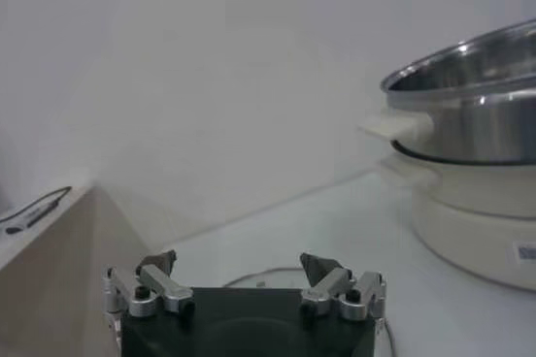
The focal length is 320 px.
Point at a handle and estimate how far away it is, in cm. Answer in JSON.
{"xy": [401, 125], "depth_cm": 32.2}
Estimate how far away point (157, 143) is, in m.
0.665
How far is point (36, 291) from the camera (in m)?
0.779
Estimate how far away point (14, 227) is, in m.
0.484
